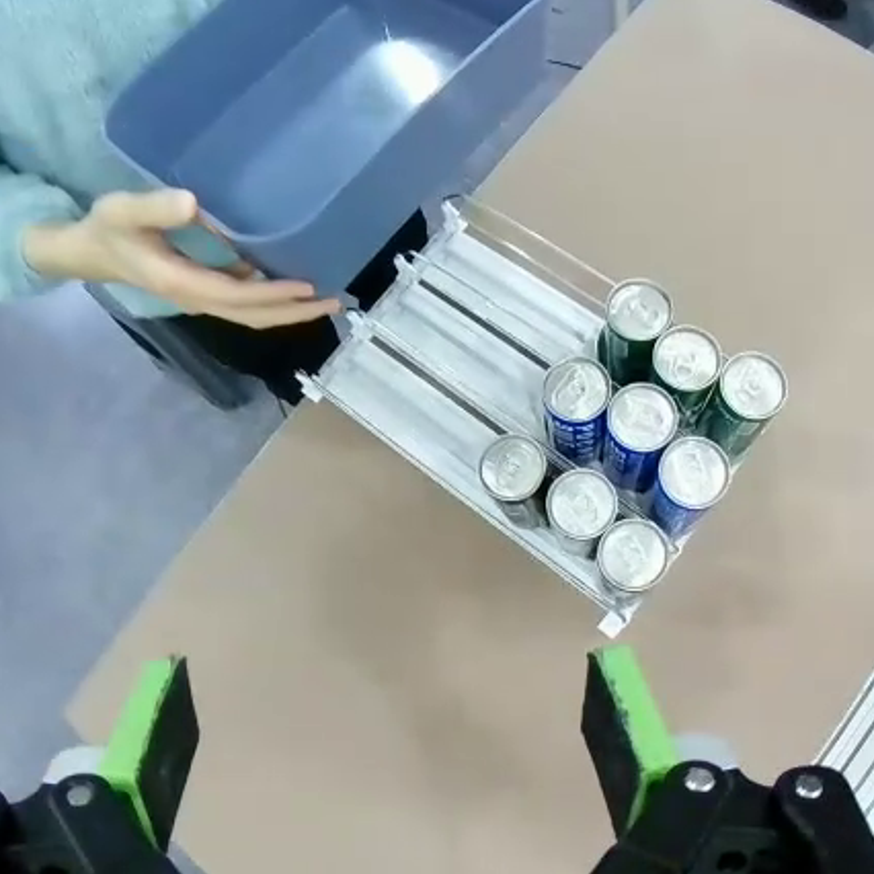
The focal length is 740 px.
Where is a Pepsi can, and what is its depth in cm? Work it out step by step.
Location: (645, 415)
Edge pixels: (607, 428), (665, 444)
Span in pixels = √((665 − 607)² + (444 − 428)²) = 60 px
True span ≈ 4.3 cm
Depth = focal length × true span ÷ span in pixels = 740 × 4.3 ÷ 60 = 53.0 cm
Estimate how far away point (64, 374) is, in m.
1.95
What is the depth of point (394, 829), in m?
0.60
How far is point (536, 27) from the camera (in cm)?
42.1
